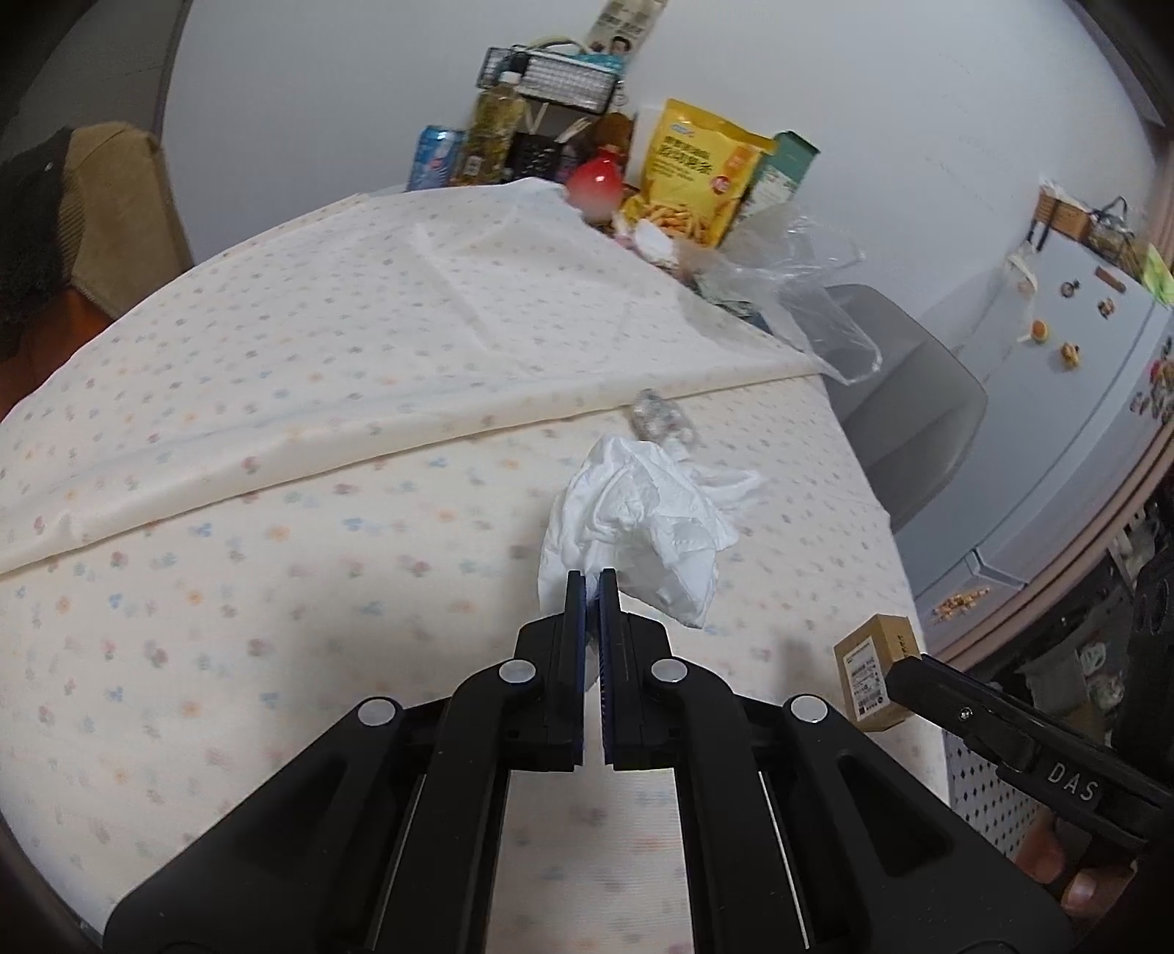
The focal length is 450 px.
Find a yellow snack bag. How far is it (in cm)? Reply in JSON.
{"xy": [703, 160], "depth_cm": 61.8}
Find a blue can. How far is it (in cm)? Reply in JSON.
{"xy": [438, 147], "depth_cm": 48.6}
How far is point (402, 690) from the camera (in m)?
0.142
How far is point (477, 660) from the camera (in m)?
0.162
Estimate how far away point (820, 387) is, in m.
0.551
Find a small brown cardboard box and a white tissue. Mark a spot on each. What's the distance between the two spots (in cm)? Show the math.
Small brown cardboard box: at (866, 654), depth: about 16.2 cm
White tissue: at (629, 511), depth: about 14.2 cm
Gap in the image plane: about 13.1 cm
Depth gap = 16.2 - 14.2 = 2.0 cm
Total distance = sqrt(gap in the image plane^2 + depth gap^2) = sqrt(13.1^2 + 2.0^2) = 13.3 cm
